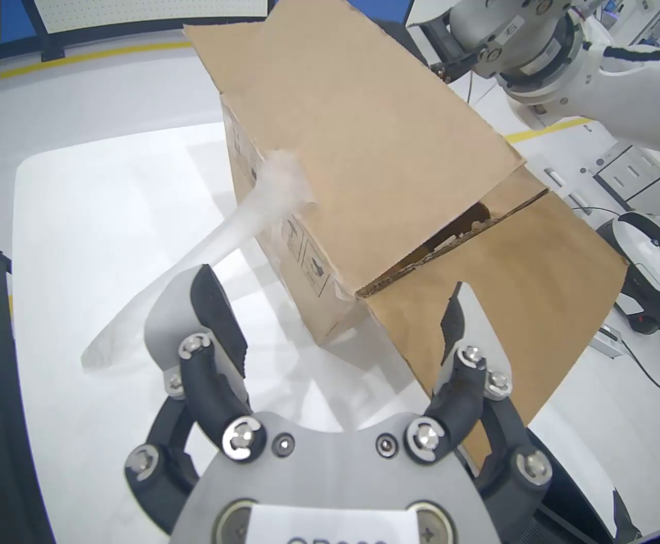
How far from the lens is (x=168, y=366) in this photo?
8.2 centimetres

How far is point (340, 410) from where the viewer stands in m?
0.274

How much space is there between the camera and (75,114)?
1094 millimetres

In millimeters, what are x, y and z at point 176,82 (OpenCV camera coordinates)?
(-934, -1115, 1364)

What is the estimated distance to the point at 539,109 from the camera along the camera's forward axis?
234 mm

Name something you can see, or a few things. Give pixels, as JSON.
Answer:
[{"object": "clear tape strip", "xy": [231, 231]}]

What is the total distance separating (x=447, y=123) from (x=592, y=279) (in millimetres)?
212

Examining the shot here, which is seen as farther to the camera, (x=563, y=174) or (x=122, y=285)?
(x=563, y=174)

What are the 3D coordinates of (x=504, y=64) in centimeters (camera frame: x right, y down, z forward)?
(12.6, -15.6, 17.1)

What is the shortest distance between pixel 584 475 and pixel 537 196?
72.4cm

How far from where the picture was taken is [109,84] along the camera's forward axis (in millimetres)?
1236

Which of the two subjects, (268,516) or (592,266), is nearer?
(268,516)

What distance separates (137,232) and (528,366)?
0.438m

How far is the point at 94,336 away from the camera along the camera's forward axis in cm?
25.1

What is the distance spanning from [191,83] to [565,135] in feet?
11.271

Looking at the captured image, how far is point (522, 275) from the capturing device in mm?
199

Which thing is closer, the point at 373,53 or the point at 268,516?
the point at 268,516

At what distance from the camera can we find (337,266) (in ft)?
0.551
